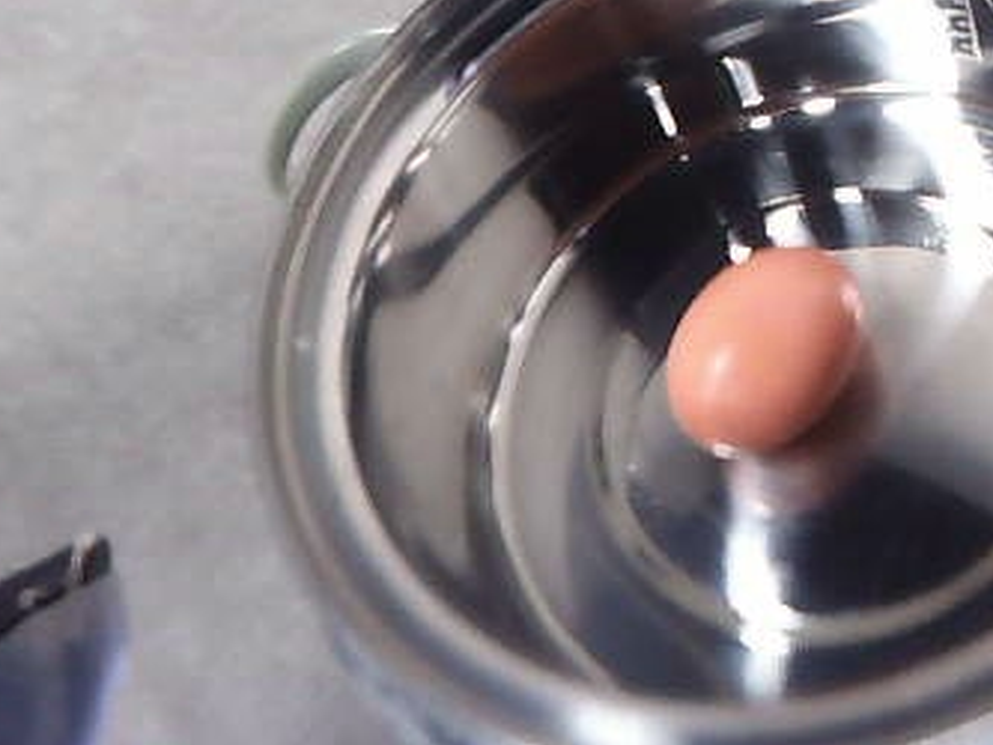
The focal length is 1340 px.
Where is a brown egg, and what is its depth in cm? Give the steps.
Position in the image: (767, 341)
Edge pixels: (685, 429), (846, 268)
Apparent span = √((846 - 685)² + (429 - 268)²) = 228 px
Real span ≈ 5.6 cm
Depth = focal length × real span / apparent span = 1340 × 5.6 / 228 = 32.9 cm
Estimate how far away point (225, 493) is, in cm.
47.8
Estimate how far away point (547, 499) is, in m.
0.37
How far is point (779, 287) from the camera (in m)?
0.33
